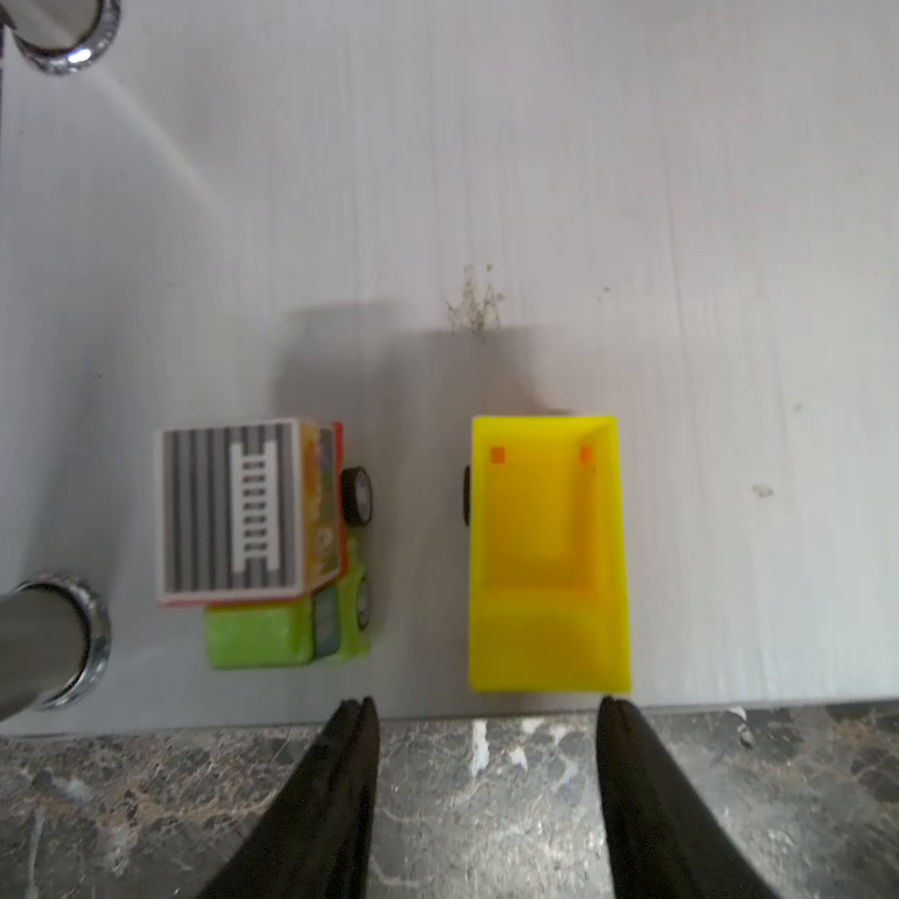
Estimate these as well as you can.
* **Euclidean distance the yellow truck seen at (546, 553) to the green truck seen at (262, 537) (centimeters):** 4.9
* **the yellow truck seen at (546, 553) width, estimated (centimeters):** 2.6
* **the green truck seen at (262, 537) depth (from camera) (centimeters):** 8.5
